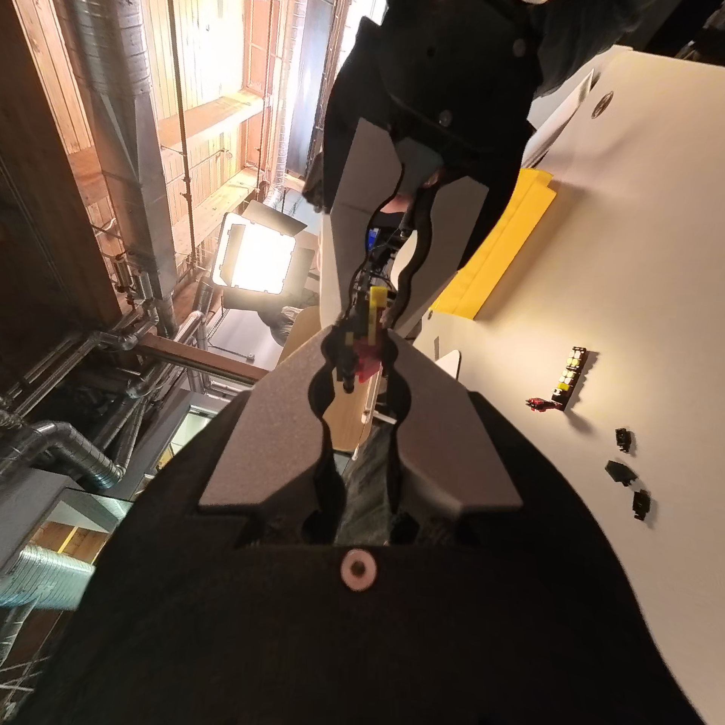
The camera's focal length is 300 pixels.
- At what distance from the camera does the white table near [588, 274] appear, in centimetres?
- 40.1cm
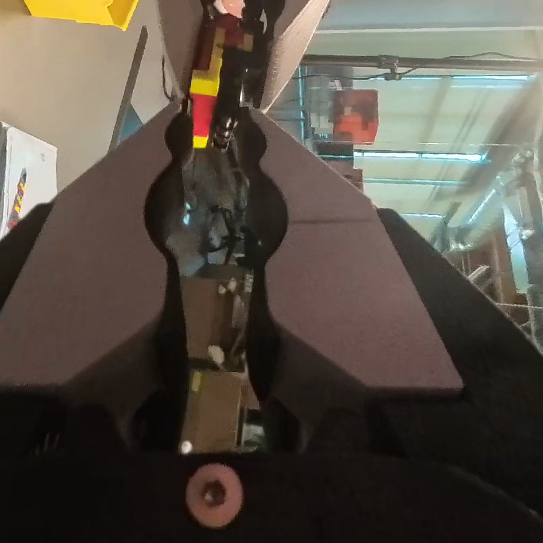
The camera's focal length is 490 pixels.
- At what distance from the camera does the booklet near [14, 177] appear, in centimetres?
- 42.9cm
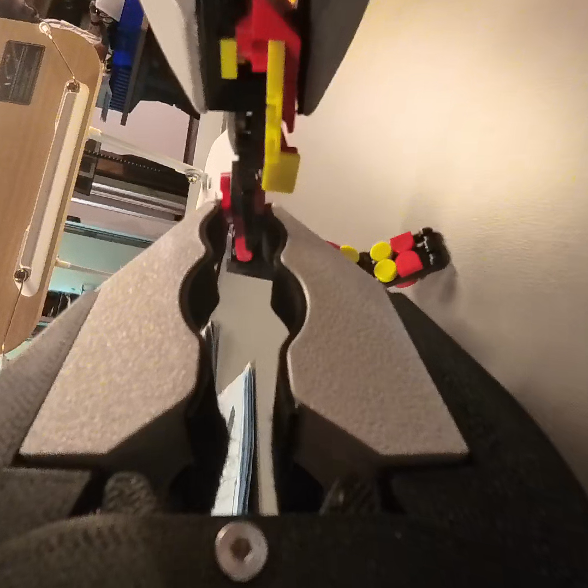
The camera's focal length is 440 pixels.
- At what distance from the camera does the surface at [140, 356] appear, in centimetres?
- 7.9cm
